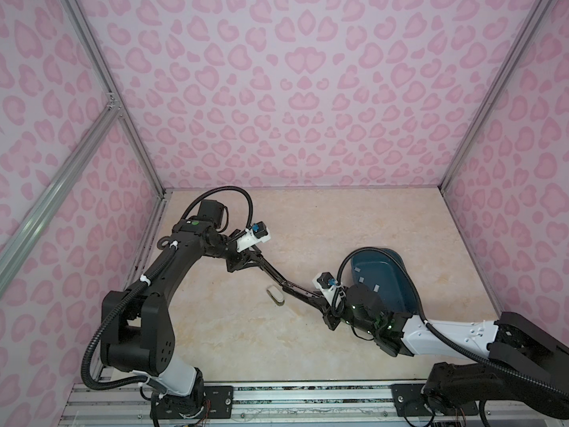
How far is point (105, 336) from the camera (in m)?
0.45
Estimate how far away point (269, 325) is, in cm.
87.8
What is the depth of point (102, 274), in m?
0.91
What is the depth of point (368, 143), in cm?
111.2
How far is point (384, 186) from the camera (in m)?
1.27
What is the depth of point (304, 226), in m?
1.11
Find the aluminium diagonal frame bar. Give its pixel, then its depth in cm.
(91, 138), 81.7 cm
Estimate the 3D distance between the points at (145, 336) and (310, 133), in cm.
84.8
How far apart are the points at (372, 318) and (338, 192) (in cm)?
65.9
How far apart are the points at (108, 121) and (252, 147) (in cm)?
46.3
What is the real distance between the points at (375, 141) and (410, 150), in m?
0.15
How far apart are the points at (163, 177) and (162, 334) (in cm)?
89.2
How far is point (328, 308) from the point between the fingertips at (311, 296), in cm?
9.5
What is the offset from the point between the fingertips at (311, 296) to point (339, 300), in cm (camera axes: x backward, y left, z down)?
8.1, -6.4, -1.2
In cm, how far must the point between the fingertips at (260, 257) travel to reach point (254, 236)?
13.0
